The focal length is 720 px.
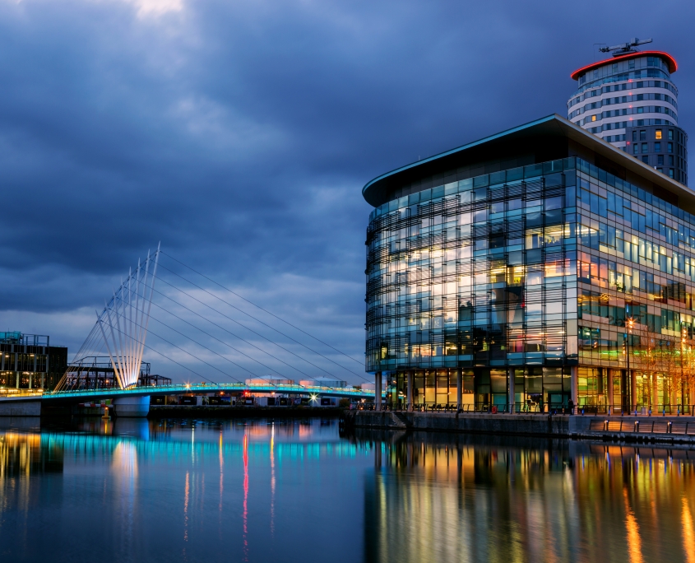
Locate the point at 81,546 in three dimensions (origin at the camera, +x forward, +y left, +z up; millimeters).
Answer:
(21219, 7815, -7754)

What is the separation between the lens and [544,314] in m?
79.2

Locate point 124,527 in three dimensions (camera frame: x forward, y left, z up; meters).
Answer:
(23.94, 7.37, -8.12)

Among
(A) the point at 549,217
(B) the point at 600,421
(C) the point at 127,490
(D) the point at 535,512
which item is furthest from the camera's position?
(A) the point at 549,217

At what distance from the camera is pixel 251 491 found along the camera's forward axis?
32281 millimetres

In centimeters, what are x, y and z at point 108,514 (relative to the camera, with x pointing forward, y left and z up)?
(2633, 868, -845)

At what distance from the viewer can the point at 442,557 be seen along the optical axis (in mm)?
19359

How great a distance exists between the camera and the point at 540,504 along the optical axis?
1089 inches

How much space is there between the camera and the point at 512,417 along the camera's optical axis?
70.9 metres

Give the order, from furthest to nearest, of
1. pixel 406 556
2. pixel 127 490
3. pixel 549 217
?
1. pixel 549 217
2. pixel 127 490
3. pixel 406 556

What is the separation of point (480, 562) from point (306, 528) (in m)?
7.09

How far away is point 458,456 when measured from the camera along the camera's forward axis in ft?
157

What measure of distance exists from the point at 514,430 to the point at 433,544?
5171cm

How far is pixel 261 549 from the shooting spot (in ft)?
68.5

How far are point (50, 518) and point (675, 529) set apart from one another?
2078cm

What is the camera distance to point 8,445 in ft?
192

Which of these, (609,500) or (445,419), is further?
(445,419)

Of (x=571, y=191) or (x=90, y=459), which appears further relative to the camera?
(x=571, y=191)

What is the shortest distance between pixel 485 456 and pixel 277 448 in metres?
20.2

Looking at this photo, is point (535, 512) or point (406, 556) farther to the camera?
point (535, 512)

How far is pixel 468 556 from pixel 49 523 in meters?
14.2

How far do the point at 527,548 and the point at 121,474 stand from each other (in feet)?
83.1

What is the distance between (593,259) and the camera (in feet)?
262
